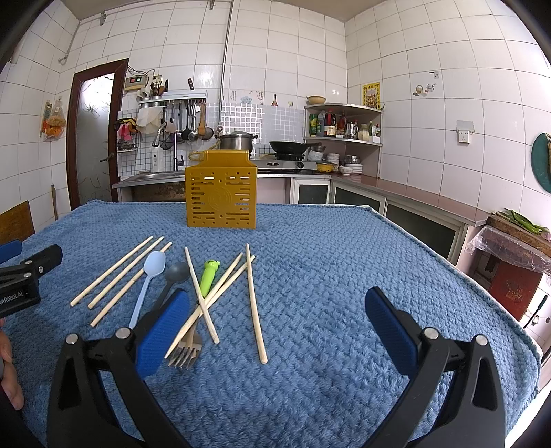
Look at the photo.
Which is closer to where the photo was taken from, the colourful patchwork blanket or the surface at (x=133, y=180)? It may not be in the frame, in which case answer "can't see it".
can't see it
I want to know how far the surface at (x=238, y=98) is from the camera. Measure in m.
1.632
Do you have the dark grey spoon in sight?
yes
Where in the image do you see the wok, and how far from the camera (in m)? It may not be in the frame, in which case answer "can't see it".
(x=292, y=146), 1.529 m
In terms of depth, which comes first from the camera: the yellow slotted utensil holder or the surface at (x=106, y=169)? It may not be in the frame, in which case answer "can't see it".
yellow slotted utensil holder
Find a light blue spoon. Give the pixel, then the depth in m. It may not be in the frame, in which case answer "can't see it".
(x=147, y=279), 0.246 m
